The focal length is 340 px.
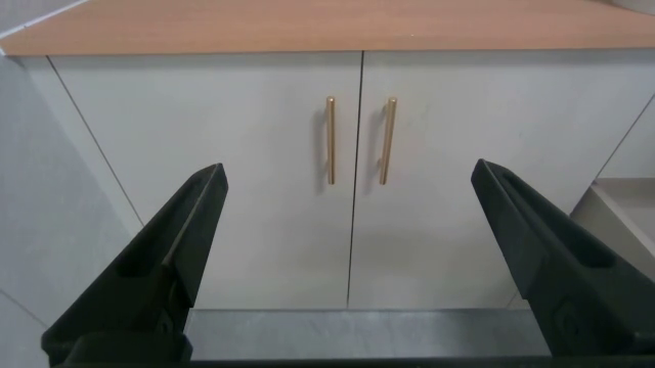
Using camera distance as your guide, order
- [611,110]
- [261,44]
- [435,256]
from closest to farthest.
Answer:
[261,44], [611,110], [435,256]

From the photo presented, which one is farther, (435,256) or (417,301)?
(417,301)

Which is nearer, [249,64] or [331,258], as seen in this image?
[249,64]

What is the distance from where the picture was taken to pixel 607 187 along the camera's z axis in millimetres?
557

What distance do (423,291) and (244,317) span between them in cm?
49.2

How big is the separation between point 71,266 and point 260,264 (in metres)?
0.326

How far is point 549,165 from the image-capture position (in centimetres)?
51.7

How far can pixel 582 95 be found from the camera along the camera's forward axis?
434 millimetres

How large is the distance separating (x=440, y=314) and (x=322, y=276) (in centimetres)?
40.9

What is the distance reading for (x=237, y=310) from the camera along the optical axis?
2.948 ft

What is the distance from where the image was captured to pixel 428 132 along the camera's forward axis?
18.67 inches

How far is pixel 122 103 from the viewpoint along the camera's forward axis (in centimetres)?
44.4

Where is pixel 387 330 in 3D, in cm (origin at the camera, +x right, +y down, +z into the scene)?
(17.0, 38.6, 88.6)

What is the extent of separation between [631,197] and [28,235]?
3.145ft

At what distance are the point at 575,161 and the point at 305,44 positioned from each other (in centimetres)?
46.2

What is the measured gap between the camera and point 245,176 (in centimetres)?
53.1

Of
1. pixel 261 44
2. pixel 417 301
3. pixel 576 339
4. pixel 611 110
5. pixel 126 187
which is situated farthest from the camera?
pixel 417 301

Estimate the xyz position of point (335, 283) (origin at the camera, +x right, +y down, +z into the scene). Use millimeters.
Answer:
(24, 218, 755)

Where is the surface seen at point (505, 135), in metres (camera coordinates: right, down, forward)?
(0.266, -0.080, 0.478)

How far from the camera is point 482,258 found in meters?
0.690

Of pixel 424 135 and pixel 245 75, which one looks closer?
pixel 245 75

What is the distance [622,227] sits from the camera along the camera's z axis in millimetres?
507

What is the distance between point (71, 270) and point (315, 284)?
0.462m
